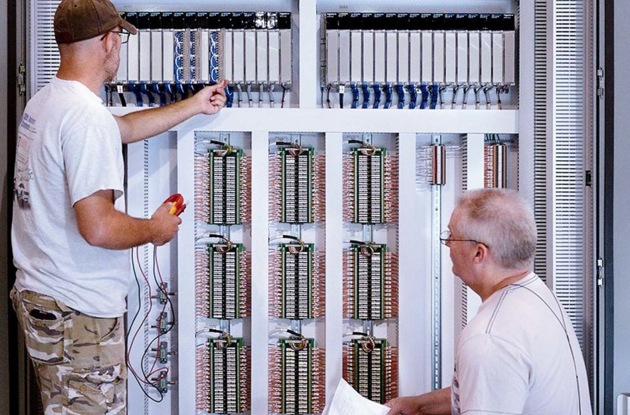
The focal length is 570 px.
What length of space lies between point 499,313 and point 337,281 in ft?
3.29

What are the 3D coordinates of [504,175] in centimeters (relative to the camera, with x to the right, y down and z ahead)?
(77, -13, 233)

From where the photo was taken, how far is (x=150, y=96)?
2.38m

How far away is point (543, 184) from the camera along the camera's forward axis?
2.21 meters

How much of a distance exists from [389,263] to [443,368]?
50 centimetres

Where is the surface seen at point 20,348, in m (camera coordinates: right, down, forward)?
(-1.09, 0.52, 2.10)

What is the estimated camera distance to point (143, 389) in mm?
2295

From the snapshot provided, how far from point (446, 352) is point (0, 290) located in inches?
68.9

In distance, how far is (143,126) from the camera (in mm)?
2062

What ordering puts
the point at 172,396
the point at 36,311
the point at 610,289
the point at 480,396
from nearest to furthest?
the point at 480,396 → the point at 36,311 → the point at 610,289 → the point at 172,396

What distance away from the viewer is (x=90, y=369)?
1549mm

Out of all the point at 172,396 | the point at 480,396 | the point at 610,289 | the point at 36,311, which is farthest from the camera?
the point at 172,396

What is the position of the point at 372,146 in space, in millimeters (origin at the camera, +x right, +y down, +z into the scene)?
(238, -254, 2376)

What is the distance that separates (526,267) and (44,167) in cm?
128

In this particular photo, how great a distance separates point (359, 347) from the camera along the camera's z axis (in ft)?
7.66

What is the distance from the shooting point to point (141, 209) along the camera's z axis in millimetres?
2267

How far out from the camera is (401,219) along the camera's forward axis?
2274 mm

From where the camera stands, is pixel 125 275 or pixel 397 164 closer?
pixel 125 275

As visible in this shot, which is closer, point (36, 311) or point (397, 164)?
point (36, 311)

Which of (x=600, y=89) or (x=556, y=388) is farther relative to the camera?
(x=600, y=89)

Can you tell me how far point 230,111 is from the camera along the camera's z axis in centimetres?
224

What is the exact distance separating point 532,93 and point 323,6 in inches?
36.4

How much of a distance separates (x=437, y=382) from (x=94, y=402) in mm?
1406
